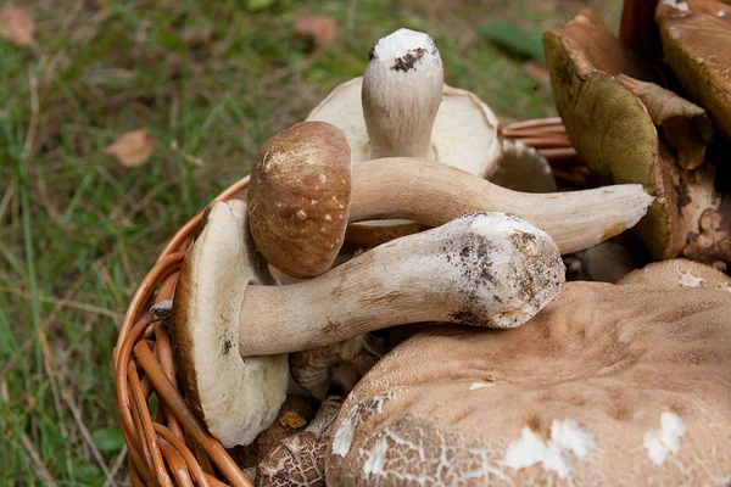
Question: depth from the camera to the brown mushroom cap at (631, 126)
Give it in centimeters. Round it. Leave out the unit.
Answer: 45

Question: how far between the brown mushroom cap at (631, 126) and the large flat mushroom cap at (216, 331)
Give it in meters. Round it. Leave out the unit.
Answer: 0.19

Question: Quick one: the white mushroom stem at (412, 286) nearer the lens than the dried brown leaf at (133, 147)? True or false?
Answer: true

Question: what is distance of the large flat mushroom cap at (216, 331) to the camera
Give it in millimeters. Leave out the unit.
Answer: 416

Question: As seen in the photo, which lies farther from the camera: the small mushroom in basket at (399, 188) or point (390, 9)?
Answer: point (390, 9)

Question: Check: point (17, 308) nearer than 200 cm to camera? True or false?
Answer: true

